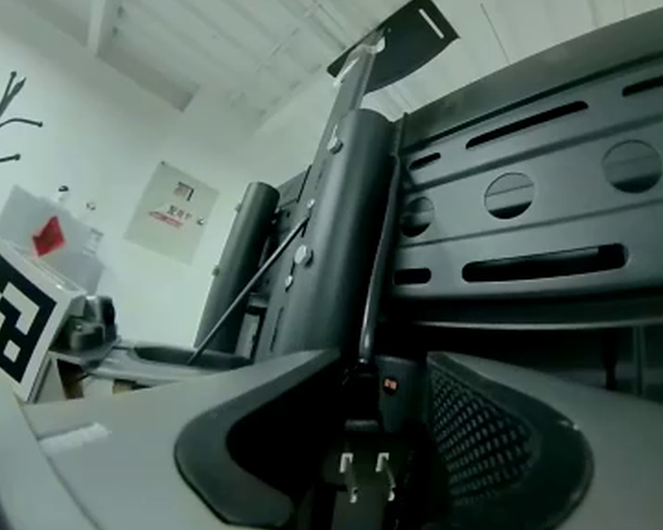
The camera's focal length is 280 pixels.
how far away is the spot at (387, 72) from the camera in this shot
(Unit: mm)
I'd say 454mm.

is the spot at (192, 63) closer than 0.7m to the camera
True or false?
false

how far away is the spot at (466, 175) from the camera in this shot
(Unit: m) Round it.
Its depth is about 0.15m.

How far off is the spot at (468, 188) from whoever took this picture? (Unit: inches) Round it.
Approximately 6in.

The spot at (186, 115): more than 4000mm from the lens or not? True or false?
false

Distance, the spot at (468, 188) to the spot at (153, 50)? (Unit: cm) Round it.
They're about 259cm apart.

